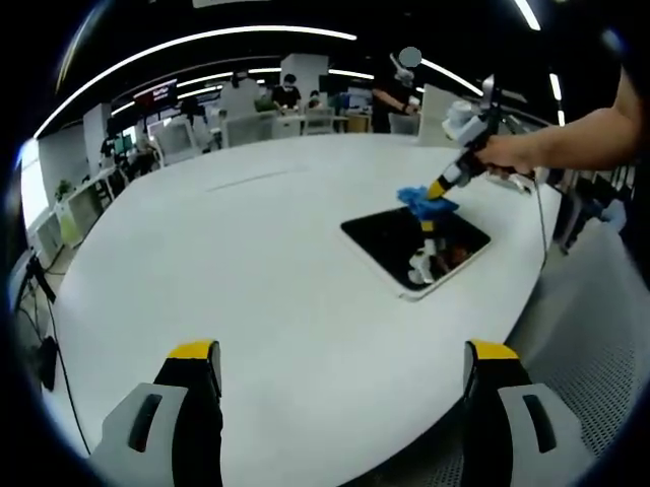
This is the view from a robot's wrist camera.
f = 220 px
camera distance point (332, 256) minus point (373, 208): -4.4 inches.
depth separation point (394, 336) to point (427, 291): 1.5 inches.
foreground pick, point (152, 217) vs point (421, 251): Point (421, 251).
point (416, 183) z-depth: 20.5 inches.
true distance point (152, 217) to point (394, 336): 21.3 inches.
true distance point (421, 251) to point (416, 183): 12.1 inches.
